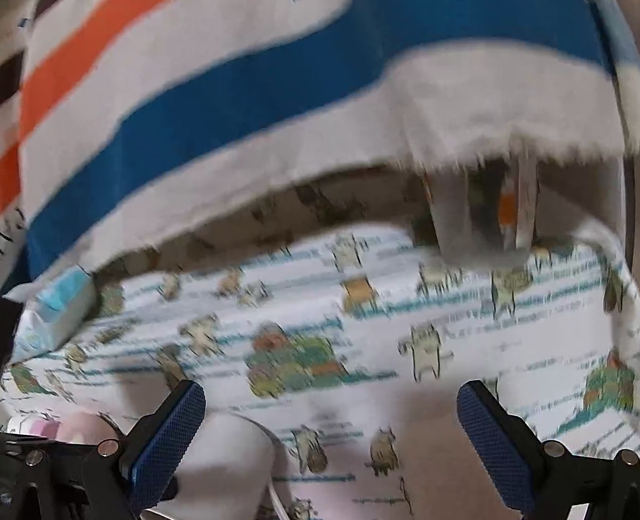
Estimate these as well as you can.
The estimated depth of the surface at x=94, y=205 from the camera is 26 cm.
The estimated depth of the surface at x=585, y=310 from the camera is 19 cm.
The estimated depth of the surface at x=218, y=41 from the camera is 18 cm.
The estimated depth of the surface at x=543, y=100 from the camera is 10 cm.
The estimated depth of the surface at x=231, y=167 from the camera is 21 cm.
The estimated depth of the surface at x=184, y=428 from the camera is 9 cm.
